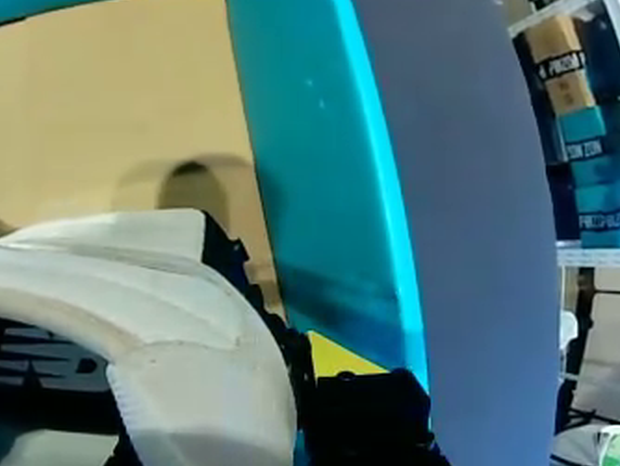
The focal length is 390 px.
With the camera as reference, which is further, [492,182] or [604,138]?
[604,138]

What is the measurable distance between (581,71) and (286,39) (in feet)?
3.733

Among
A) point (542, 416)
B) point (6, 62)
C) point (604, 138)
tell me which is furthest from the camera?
point (604, 138)

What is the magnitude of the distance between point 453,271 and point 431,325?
0.049m

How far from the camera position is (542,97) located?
3.307 feet

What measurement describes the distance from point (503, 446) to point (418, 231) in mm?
288

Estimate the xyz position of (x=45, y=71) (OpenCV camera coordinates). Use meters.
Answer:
(-0.170, -0.101, 0.194)

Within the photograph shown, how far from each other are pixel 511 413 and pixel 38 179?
1.580ft

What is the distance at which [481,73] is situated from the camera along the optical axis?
13.24 inches

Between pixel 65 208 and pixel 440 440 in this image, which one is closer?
pixel 65 208

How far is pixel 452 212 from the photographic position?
1.036 ft

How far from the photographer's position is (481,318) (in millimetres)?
330

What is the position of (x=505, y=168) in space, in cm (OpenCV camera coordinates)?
(19.3, -5.9, 34.5)

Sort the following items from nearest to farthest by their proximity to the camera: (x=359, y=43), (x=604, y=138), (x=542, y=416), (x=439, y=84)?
(x=359, y=43), (x=439, y=84), (x=542, y=416), (x=604, y=138)

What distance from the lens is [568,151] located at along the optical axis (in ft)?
3.281

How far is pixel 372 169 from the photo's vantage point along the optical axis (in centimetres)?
13.0

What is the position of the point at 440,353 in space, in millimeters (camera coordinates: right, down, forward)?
(113, 105, 312)

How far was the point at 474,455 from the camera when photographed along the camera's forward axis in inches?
13.31

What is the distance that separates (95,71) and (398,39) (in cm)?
24.2

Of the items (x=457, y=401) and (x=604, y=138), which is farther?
(x=604, y=138)

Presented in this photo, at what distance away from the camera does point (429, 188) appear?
0.307 m

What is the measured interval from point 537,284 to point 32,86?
48.0cm

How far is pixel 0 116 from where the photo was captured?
0.603ft
